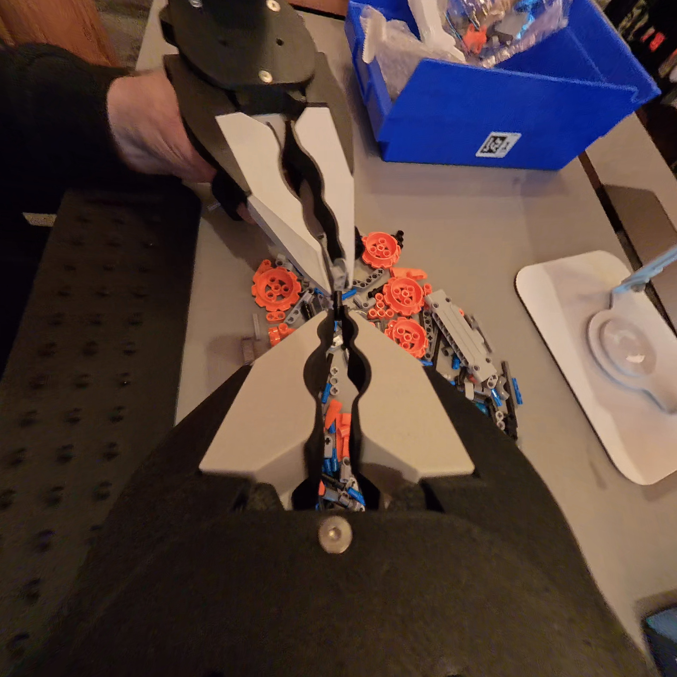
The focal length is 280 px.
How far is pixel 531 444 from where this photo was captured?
0.25 m

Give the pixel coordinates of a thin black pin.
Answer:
[337, 302]

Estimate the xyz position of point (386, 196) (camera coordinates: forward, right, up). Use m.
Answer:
(0.316, 0.053, 0.158)

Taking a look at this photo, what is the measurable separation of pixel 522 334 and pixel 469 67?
0.800ft

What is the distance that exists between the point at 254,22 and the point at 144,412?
229mm

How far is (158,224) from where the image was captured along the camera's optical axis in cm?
23.1

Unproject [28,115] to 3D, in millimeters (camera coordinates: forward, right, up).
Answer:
(192, -210, 151)

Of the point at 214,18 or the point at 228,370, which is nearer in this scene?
the point at 214,18

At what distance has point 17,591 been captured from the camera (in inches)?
5.64

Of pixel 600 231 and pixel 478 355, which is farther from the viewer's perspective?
pixel 600 231

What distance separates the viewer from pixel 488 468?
0.06 meters

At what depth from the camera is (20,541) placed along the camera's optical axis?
0.491 feet

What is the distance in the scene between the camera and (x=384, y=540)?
4.9cm

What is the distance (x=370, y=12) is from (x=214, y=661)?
451 millimetres

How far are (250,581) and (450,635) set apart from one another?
2.9 centimetres

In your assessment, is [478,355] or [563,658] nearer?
[563,658]

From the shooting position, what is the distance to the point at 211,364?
219 millimetres

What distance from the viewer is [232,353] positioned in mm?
225
